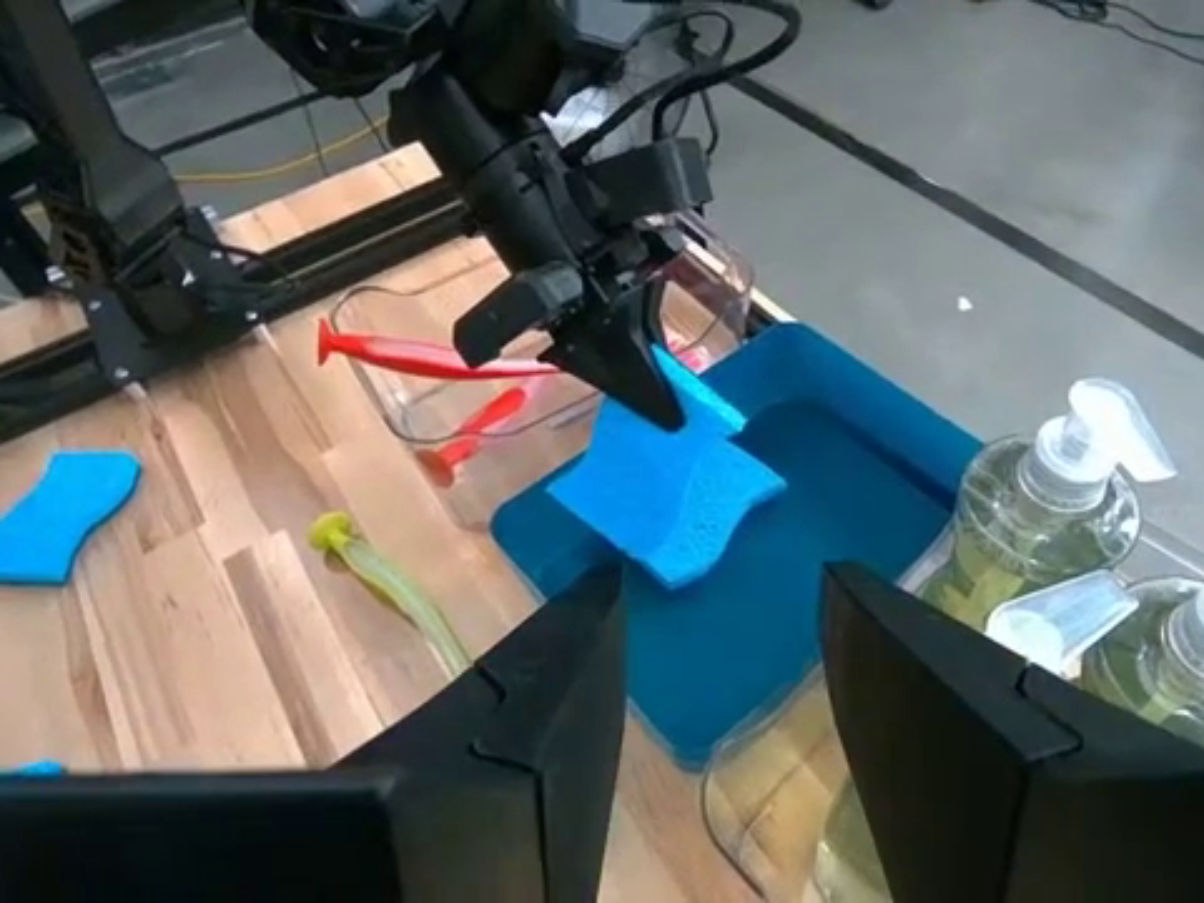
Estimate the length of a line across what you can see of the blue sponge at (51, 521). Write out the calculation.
Real size ≈ 10.7 cm
Opposite edges: (6, 583), (103, 452)
Size in the image = sqrt((103 - 6)^2 + (583 - 452)^2) = 163 px
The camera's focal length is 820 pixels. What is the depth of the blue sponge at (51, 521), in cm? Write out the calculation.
Depth = focal length * real size / size in the image = 820 * 10.7 / 163 = 53.8 cm
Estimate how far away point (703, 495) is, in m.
0.500
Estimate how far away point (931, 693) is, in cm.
7.2
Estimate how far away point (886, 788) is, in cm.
8.3
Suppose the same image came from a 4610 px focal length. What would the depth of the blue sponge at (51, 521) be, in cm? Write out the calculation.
Depth = focal length * real size / size in the image = 4610 * 10.7 / 163 = 302.6 cm
